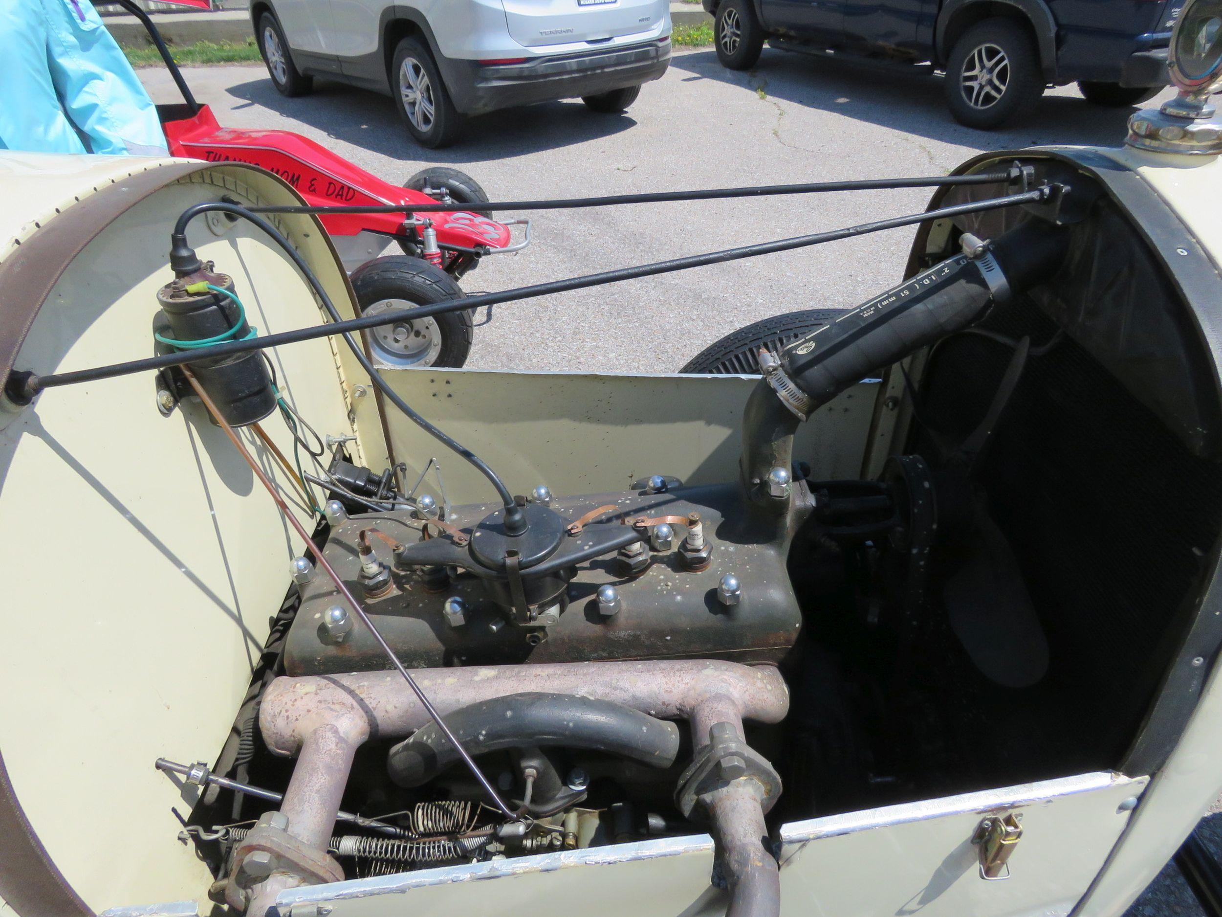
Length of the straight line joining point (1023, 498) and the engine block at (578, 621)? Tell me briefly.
Roughly 49.9 centimetres in a straight line.
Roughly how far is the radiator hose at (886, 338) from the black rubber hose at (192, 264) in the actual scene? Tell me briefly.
Estimated: 64.4 centimetres.
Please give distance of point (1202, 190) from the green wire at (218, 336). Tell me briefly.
86.9 centimetres or so.
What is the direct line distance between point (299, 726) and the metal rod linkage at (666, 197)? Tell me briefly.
About 59.7 centimetres.
